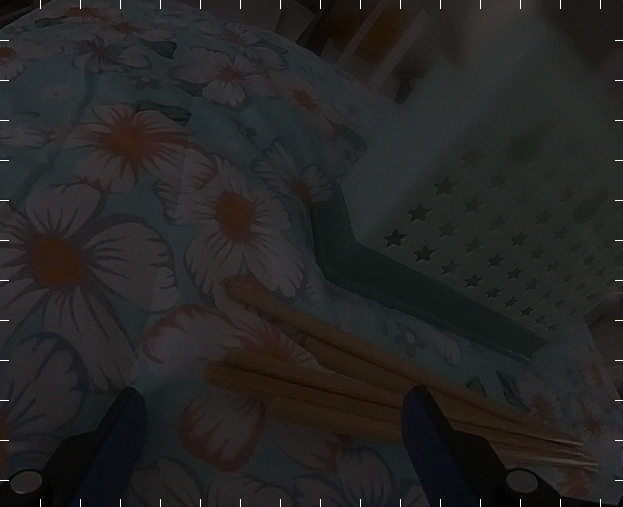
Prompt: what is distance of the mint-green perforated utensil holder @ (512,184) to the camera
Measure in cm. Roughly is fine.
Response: 17

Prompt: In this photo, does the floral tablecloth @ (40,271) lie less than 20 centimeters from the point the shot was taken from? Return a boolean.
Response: true

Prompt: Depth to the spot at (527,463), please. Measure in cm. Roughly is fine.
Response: 19

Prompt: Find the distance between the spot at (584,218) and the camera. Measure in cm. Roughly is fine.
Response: 19

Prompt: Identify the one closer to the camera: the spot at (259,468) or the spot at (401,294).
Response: spot at (259,468)

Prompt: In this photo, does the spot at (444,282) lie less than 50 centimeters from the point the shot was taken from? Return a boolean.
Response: true

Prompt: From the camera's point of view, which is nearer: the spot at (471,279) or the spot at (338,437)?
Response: spot at (338,437)

